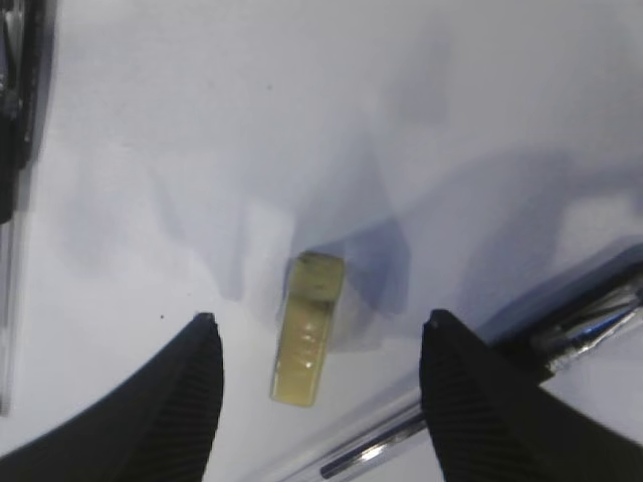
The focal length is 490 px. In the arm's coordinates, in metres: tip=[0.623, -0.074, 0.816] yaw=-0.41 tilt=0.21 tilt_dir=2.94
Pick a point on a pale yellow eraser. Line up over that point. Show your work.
Pale yellow eraser: at (307, 342)
Going straight down, the gripper lands at: (318, 325)
Gap right in the image ≈ -0.001 m
Gap up in the image ≈ 0.000 m
Image right, in the arm's axes = (cos(yaw), sin(yaw)) = (cos(-0.41), sin(-0.41)) = (0.917, -0.399)
Image up, in the arm's axes = (-sin(yaw), cos(yaw)) = (0.399, 0.917)
Move = gap right × image right + gap up × image up = -0.001 × (0.917, -0.399) + 0.000 × (0.399, 0.917) = (-0.001, 0.000) m
New position = tip + move = (0.623, -0.074) + (-0.001, 0.000) = (0.622, -0.074) m
Distance to move = √((-0.001)² + 0.000²) = 0.001 m
Lined up before the move (within 0.02 m)? 0.001 < 0.02, so yes
